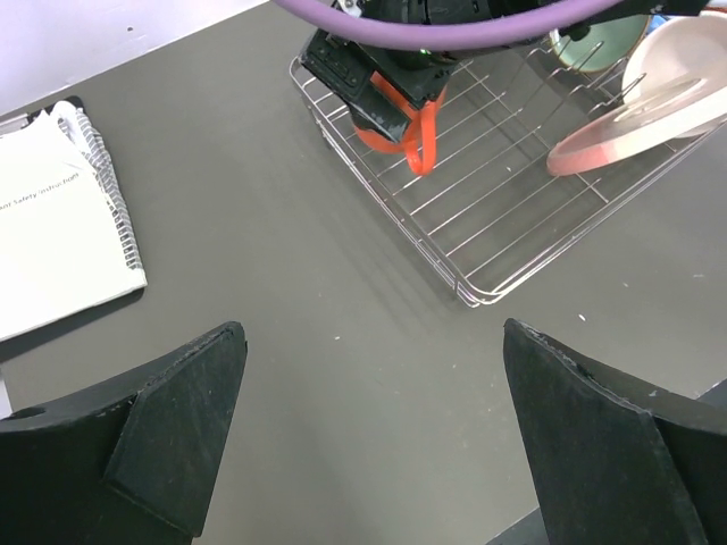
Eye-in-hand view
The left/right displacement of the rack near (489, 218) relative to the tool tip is 5.1 inches to the right.
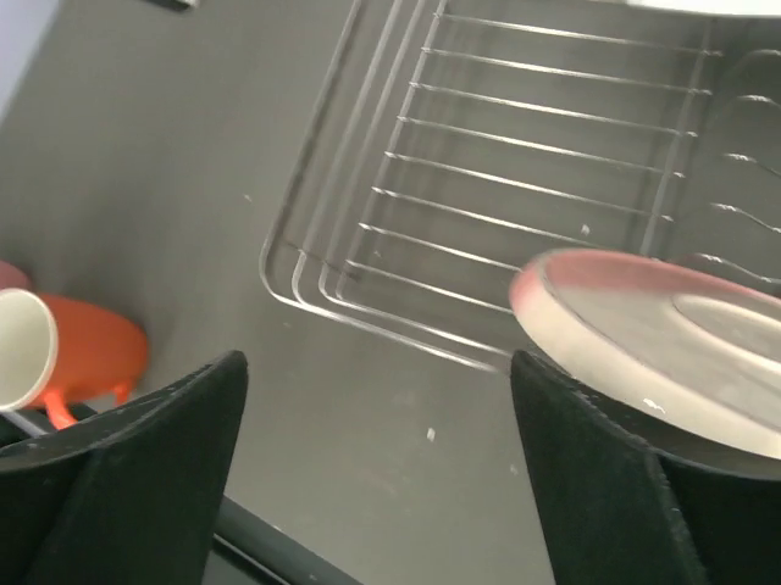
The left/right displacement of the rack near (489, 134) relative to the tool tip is 3.2 inches to the right.
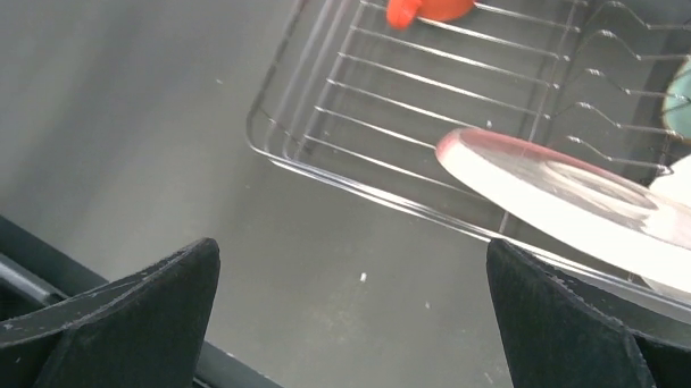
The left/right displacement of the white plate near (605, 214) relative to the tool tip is 4.7 inches to the right.
